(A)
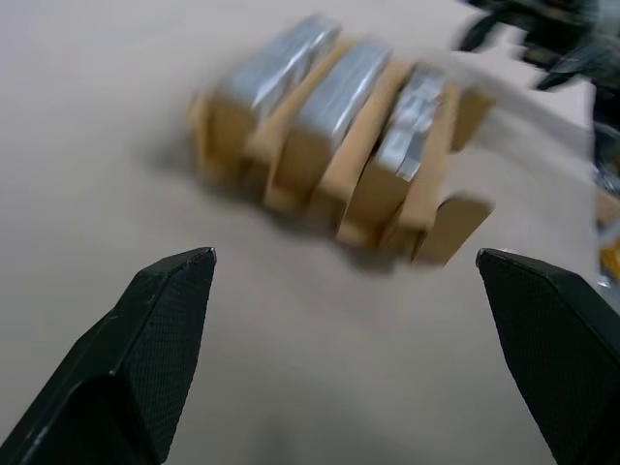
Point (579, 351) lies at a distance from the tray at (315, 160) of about 0.157 m.
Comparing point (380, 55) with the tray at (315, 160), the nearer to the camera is the tray at (315, 160).
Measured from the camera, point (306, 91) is 0.237 m away.
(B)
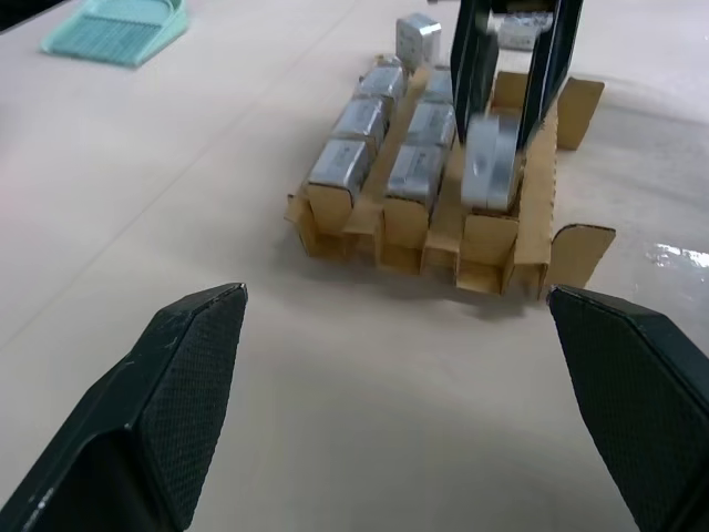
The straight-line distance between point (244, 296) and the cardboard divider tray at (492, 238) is 0.157 m.
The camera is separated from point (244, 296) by 0.100 m.
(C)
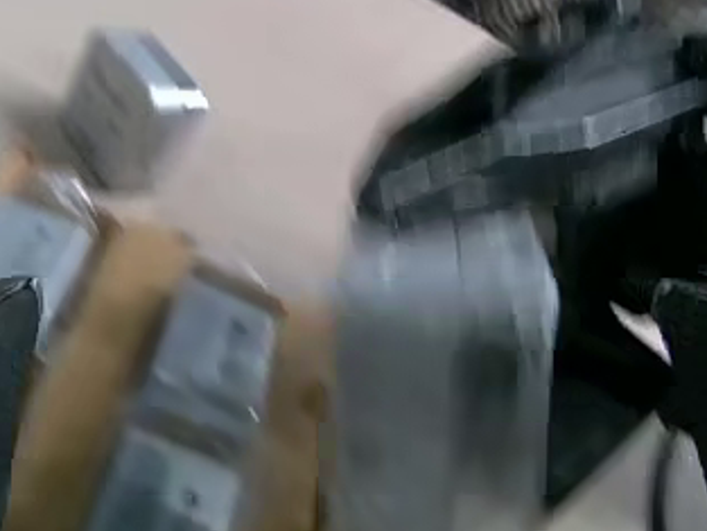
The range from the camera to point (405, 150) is 0.111 m.
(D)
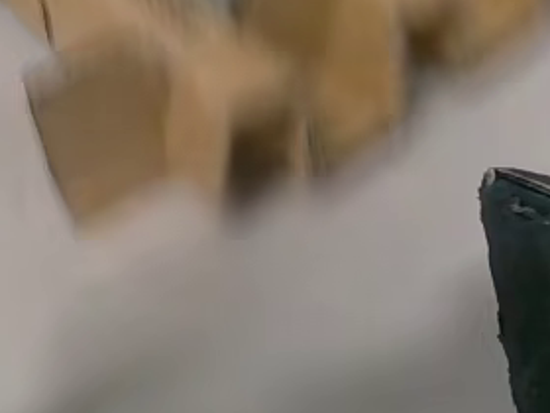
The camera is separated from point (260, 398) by 0.125 m.
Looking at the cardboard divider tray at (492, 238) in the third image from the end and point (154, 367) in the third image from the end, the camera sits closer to point (154, 367) in the third image from the end.
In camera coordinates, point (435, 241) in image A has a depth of 0.204 m.
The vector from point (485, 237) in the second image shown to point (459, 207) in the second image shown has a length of 0.021 m.
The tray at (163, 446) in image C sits 0.161 m from the camera.
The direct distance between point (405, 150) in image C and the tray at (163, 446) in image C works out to 0.080 m.
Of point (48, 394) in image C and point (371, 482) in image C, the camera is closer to point (371, 482) in image C.
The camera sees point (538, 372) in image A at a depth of 0.075 m.
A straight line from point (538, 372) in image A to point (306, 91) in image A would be 0.206 m long.
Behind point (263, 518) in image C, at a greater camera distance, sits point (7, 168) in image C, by 0.035 m.
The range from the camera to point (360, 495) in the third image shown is 0.112 m.
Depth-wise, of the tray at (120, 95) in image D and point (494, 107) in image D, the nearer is the tray at (120, 95) in image D.
